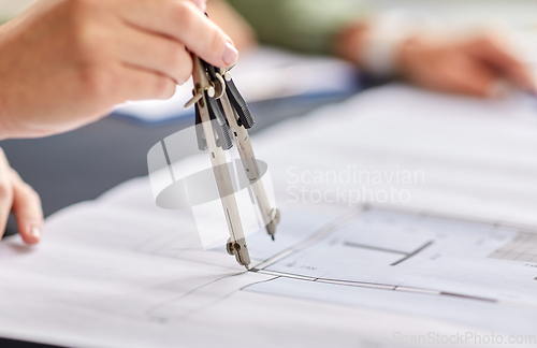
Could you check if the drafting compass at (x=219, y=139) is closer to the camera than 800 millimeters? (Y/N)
Y
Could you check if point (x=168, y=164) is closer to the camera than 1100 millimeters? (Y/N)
Y
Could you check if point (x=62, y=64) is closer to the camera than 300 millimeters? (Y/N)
N
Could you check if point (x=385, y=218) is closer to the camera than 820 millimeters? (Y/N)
Y
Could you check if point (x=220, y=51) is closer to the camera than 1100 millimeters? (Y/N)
Y
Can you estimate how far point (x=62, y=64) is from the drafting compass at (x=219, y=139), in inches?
4.1 inches
